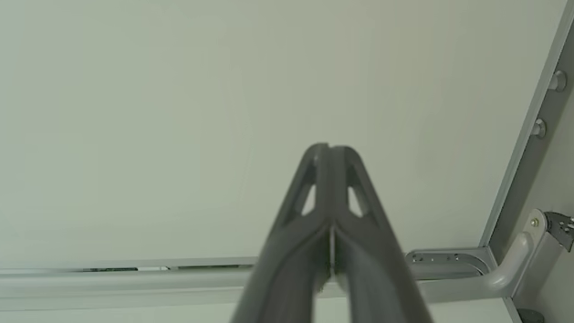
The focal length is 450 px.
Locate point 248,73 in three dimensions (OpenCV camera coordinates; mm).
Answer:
(-55, -129, 647)

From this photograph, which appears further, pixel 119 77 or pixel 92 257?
pixel 92 257

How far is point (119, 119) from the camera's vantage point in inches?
26.90

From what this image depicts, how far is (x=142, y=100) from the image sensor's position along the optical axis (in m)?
0.667

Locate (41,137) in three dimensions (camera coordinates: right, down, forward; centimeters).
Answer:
(-37.2, -3.8, 69.6)

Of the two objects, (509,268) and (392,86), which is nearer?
(392,86)

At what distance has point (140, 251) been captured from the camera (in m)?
0.866

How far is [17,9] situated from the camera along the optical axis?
0.574 meters

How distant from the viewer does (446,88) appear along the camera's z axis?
0.661m

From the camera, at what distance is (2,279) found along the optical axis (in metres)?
0.804

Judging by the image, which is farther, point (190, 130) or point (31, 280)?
point (31, 280)

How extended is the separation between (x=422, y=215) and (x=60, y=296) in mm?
649

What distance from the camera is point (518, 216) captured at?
842 millimetres

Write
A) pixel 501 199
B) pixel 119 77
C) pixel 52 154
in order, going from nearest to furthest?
pixel 119 77 → pixel 52 154 → pixel 501 199

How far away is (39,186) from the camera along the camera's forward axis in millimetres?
759

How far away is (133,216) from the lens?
2.653 ft

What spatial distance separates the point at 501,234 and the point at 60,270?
2.822 feet

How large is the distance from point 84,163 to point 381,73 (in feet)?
1.607

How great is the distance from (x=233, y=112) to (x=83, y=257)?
44.0 cm

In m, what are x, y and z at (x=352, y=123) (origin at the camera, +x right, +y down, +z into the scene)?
(0.106, -0.060, 0.703)

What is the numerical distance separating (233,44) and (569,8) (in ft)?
1.561

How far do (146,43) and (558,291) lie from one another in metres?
0.768

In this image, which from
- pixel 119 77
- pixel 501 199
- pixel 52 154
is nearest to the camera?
pixel 119 77
